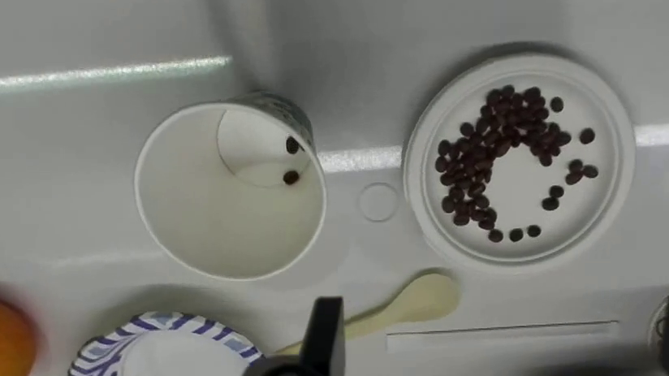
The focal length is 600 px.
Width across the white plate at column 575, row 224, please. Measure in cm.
It's about 14.8 centimetres across.

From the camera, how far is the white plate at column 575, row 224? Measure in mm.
413 millimetres or so.

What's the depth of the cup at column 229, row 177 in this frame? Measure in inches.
Around 14.8 inches.

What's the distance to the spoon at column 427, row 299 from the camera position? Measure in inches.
16.9 inches from the camera.

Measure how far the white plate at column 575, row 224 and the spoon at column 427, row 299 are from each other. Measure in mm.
Around 116 millimetres.

